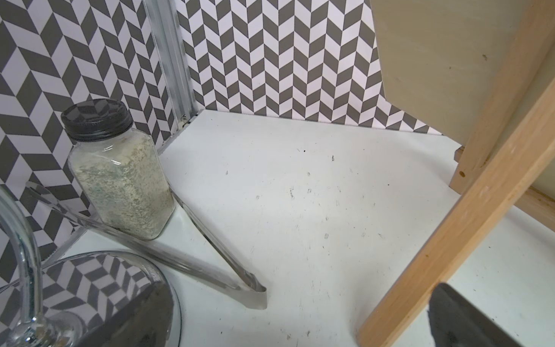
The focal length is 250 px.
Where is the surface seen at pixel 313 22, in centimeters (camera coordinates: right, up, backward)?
(6.1, 23.9, -41.9)

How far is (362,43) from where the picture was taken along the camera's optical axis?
0.430 m

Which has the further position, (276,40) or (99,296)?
(276,40)

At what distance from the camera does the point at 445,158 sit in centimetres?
41.2

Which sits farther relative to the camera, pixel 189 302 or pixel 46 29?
pixel 46 29

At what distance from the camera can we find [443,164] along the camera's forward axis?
397 millimetres

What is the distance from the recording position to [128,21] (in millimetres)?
384

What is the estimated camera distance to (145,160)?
235mm

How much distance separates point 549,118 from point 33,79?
0.422 metres

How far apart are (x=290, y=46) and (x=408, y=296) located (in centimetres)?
40.7

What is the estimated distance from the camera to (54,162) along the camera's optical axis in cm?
30.3

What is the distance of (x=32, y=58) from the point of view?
0.874ft

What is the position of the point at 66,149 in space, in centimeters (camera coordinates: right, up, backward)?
(-26.4, 2.9, -31.5)

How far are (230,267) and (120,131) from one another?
0.153 m

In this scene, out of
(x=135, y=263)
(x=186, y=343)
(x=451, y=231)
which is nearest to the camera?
(x=451, y=231)

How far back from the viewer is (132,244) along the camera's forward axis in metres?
0.273

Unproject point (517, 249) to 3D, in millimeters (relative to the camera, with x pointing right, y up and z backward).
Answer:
(249, -73, -268)

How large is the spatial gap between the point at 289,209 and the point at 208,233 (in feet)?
0.316

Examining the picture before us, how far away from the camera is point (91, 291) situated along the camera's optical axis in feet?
0.731

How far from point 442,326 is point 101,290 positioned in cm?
25.4

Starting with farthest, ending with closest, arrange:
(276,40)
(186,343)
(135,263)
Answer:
1. (276,40)
2. (135,263)
3. (186,343)

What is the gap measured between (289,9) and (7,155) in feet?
1.348

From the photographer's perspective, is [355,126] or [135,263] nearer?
[135,263]
